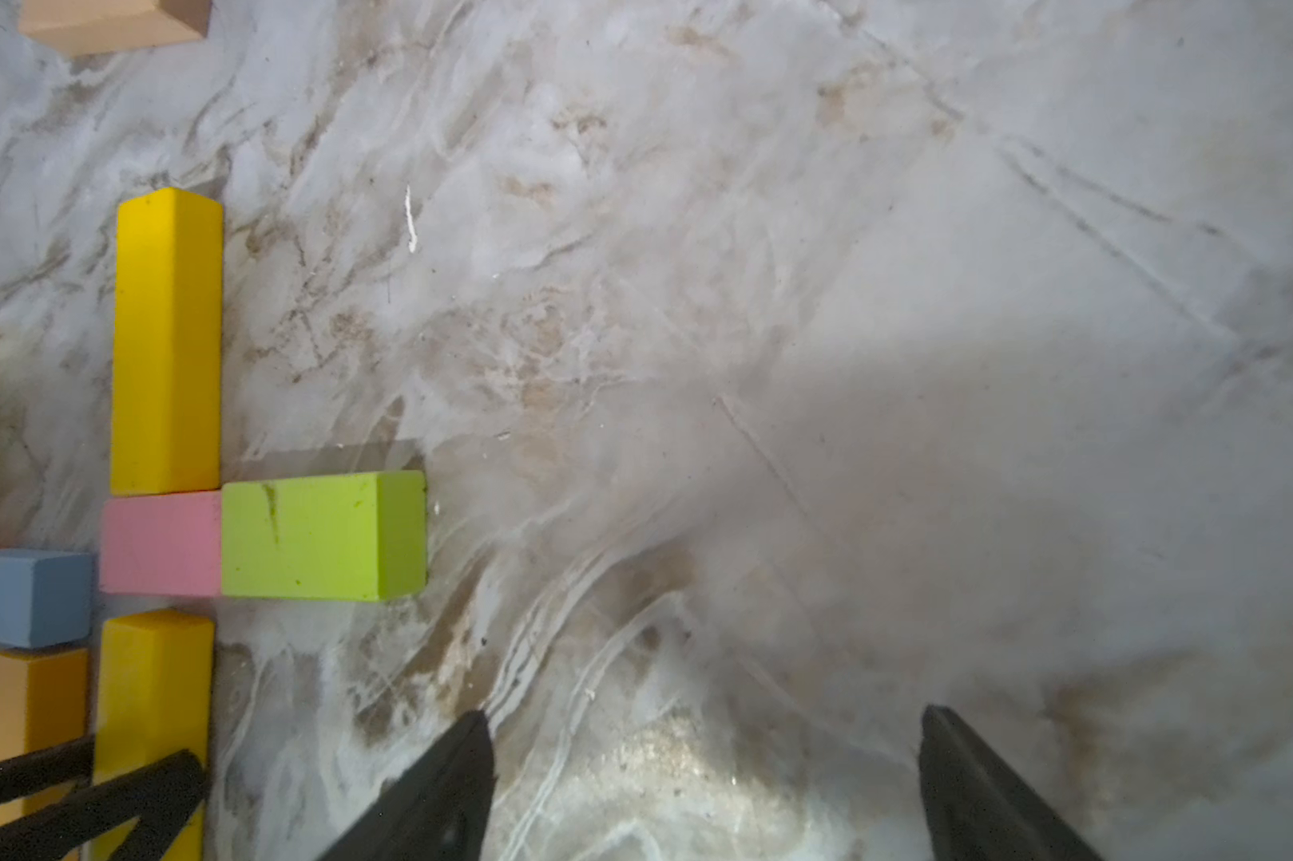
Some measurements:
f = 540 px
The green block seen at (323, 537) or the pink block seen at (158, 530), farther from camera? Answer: pink block
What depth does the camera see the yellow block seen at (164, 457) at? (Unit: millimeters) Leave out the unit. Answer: 163
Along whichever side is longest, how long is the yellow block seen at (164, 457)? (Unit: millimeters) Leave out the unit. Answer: 89
